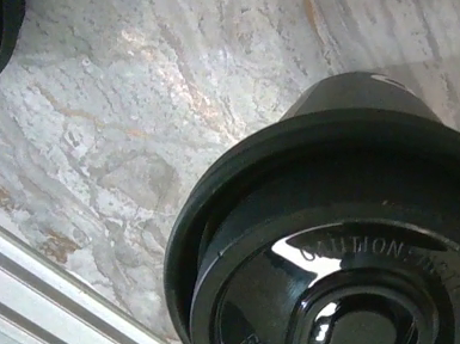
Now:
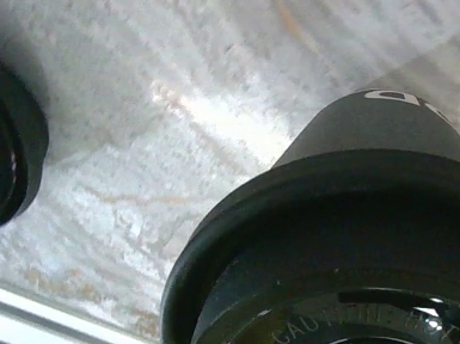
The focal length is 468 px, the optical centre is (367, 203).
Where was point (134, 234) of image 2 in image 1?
[78, 153]
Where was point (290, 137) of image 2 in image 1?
[275, 110]
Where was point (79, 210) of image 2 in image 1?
[25, 111]
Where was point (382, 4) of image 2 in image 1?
[397, 24]
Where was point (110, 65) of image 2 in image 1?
out of view
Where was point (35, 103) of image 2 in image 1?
out of view
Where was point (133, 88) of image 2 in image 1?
[134, 12]
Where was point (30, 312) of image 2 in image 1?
out of view
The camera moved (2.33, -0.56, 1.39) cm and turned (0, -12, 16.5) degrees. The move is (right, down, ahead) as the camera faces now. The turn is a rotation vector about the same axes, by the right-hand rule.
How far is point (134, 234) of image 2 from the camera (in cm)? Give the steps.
Same point in image 1: (78, 153)
Lens distortion: small
Without the rotation = (78, 153) rotated by (0, 12, -16.5) degrees = (196, 221)
Shift in x = 196 - 134 = 62 px
Pixels from centre = 196 - 367 = -171 px
Depth = (focal length * move right - pixels from centre * move ahead) / shift = (468 * 2.33 - (-171) * 1.39) / 62 = (1090.44 - (-237.69)) / 62 = 1328.13 / 62 = 21.4 cm
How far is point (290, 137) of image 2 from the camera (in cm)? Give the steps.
Same point in image 1: (275, 110)
Lens distortion: small
Without the rotation = (275, 110) rotated by (0, 12, -16.5) degrees = (351, 128)
Shift in x = 351 - 290 = 61 px
Pixels from centre = 351 - 367 = -16 px
Depth = (focal length * move right - pixels from centre * move ahead) / shift = (468 * 2.33 - (-16) * 1.39) / 61 = (1090.44 - (-22.24)) / 61 = 1112.68 / 61 = 18.2 cm
